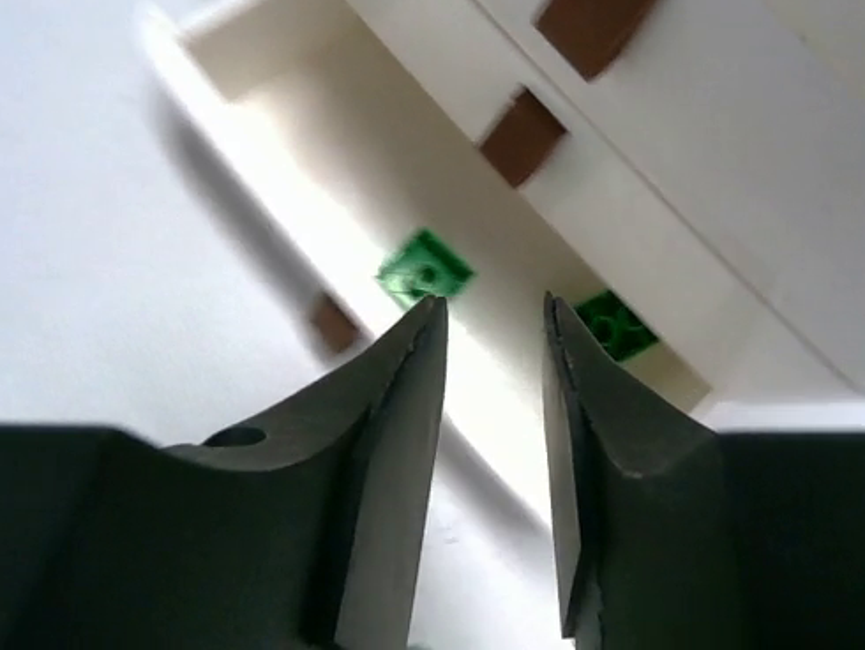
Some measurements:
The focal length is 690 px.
Would lifting the drawer at (782, 173) straight up in the picture leave it on the right side of the image? Answer in JSON. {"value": "yes"}
If I add a logo on one half, which half keeps it off the part of the drawer at (782, 173), left or right? Answer in JSON. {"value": "left"}
